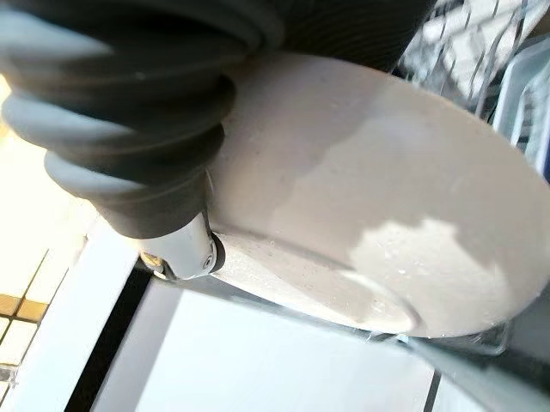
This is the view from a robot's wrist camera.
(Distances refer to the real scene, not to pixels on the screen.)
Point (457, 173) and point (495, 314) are 6 cm apart.
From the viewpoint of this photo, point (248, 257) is 13 cm away.
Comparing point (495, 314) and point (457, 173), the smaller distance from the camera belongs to point (457, 173).
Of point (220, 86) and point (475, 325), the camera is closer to point (220, 86).
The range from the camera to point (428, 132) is 8 cm.
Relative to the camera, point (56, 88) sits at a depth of 5 cm.
